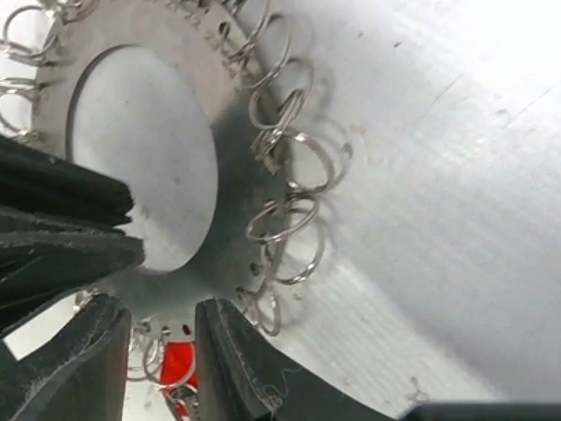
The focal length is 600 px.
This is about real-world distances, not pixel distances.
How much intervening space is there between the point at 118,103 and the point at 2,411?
0.561ft

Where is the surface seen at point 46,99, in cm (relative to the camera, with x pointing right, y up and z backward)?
(-10.2, 4.9, -25.1)

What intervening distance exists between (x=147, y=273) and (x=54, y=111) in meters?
0.083

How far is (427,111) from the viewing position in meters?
0.158

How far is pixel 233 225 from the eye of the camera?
0.663ft

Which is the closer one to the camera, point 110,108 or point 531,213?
point 531,213

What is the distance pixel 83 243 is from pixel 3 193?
0.028 metres

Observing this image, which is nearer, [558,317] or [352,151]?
[558,317]

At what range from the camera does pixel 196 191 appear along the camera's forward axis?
0.210m

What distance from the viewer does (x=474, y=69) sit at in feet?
0.491

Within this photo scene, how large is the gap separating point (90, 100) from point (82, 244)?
95 mm

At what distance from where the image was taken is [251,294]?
0.203 m

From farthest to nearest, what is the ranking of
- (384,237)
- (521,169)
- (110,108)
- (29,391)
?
(110,108) > (384,237) > (521,169) > (29,391)

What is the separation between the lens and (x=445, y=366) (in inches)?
6.64

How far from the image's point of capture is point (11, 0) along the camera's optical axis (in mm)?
254

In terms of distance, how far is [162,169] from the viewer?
21.8cm

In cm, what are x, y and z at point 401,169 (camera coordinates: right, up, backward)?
(3.0, 1.0, -16.5)

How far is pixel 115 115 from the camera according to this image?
22.8cm

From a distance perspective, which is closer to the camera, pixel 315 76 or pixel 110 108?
pixel 315 76

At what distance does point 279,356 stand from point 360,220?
79 mm

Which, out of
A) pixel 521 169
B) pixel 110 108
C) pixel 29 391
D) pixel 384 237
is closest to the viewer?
pixel 29 391

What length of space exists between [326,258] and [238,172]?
4.0 cm

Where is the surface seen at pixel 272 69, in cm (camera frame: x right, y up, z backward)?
(-0.3, 4.1, -18.1)
